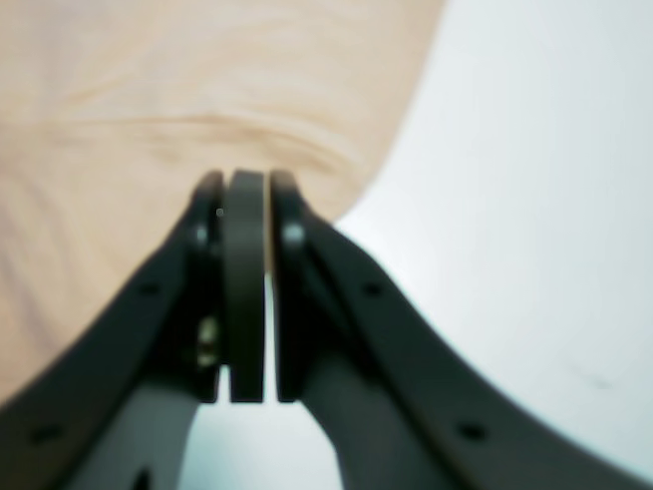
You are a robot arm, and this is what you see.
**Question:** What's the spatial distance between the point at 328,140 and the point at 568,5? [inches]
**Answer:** 5.6 in

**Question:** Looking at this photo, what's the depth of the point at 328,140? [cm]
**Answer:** 23.3 cm

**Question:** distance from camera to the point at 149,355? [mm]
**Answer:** 69 mm

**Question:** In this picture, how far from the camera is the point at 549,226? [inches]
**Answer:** 9.4 in

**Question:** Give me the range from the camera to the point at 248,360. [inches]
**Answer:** 3.7 in

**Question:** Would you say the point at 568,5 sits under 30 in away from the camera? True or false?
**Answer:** True

